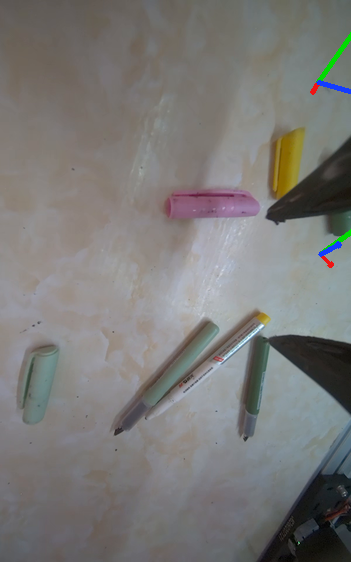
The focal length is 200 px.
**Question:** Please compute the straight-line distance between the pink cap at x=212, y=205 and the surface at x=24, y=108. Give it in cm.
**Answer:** Close to 10.5 centimeters.

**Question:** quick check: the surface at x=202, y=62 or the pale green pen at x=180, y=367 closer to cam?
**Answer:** the surface at x=202, y=62

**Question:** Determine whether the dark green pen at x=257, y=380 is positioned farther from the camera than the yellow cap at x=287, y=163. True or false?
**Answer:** true

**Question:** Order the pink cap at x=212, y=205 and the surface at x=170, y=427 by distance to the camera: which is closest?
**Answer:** The pink cap at x=212, y=205 is the nearer one.

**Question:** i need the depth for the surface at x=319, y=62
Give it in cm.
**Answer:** It's roughly 12.3 centimeters from the lens.

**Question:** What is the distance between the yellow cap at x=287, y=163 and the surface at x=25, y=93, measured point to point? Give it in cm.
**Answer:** The distance is about 14.5 centimeters.

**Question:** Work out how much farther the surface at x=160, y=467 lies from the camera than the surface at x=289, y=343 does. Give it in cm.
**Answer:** The gap is 11.5 centimeters.

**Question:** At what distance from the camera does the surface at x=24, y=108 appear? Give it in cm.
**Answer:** The surface at x=24, y=108 sits about 10.0 centimeters away.

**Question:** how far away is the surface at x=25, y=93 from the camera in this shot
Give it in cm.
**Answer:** That's 9.8 centimeters.

